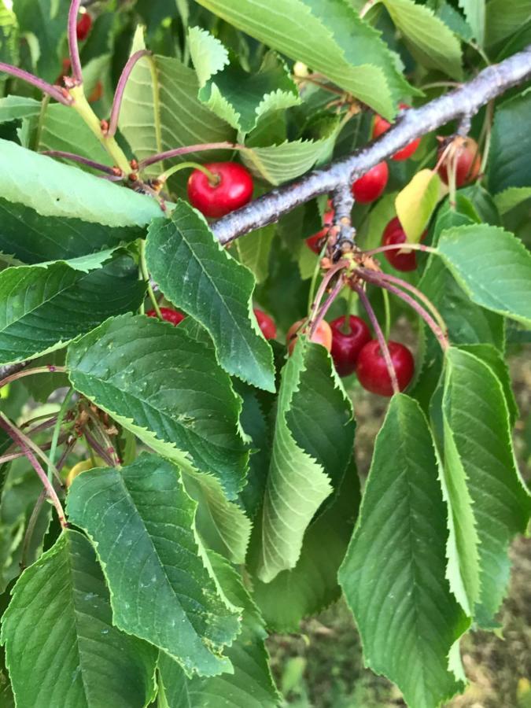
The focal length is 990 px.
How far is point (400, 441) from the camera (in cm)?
29.3
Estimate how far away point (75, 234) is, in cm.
27.1
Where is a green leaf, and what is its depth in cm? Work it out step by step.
Pixel: (302, 455)
Edges: (269, 580), (323, 347)
Apparent span = √((323 - 269)² + (580 - 347)²) = 239 px
True span ≈ 7.0 cm
Depth = focal length · true span / apparent span = 990 · 7.0 / 239 = 29.0 cm
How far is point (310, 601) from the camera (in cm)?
33.0
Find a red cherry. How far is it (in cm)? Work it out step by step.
Pixel: (220, 191)
Edges: (188, 198), (252, 179)
Apparent span = √((252 - 188)² + (198 - 179)²) = 67 px
True span ≈ 2.1 cm
Depth = focal length · true span / apparent span = 990 · 2.1 / 67 = 31.0 cm
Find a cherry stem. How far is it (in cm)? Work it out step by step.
Pixel: (379, 337)
Edges: (358, 285), (399, 392)
Apparent span = √((399 - 358)² + (392 - 285)²) = 115 px
True span ≈ 3.6 cm
Depth = focal length · true span / apparent span = 990 · 3.6 / 115 = 31.0 cm
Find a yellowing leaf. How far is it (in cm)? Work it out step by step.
Pixel: (418, 203)
Edges: (407, 240), (429, 170)
Apparent span = √((429 - 407)² + (240 - 170)²) = 73 px
True span ≈ 2.5 cm
Depth = focal length · true span / apparent span = 990 · 2.5 / 73 = 33.9 cm
